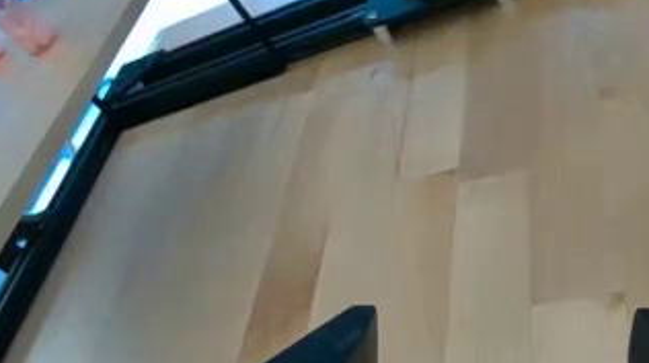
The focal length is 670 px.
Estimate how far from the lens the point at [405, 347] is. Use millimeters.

354mm.

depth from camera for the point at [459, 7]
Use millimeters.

553mm.

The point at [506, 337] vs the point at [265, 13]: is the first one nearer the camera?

Yes.

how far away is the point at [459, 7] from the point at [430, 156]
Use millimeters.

171mm.

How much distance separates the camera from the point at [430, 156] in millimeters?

448mm.

